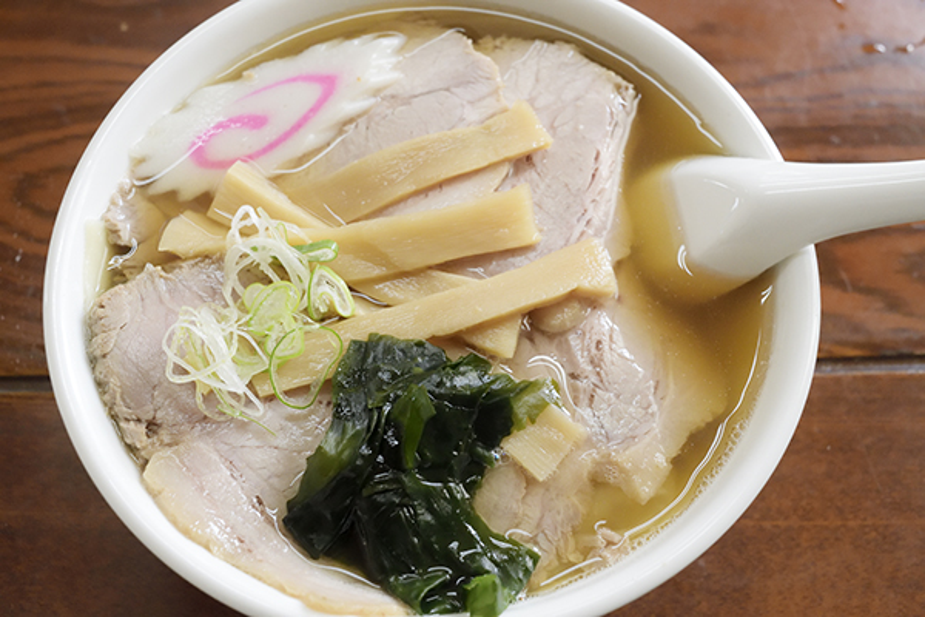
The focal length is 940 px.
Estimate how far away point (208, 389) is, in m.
0.234
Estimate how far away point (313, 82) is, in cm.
27.4
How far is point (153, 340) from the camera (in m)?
0.241
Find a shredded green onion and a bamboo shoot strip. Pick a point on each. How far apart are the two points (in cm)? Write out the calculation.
Shredded green onion: at (256, 316), depth: about 23.6 cm
Bamboo shoot strip: at (392, 235), depth: about 24.3 cm
Offset across the image: about 4.0 cm
Depth offset = 24.3 - 23.6 = 0.7 cm
Distance = sqrt(offset across the image^2 + depth offset^2) = sqrt(4.0^2 + 0.7^2) = 4.1 cm
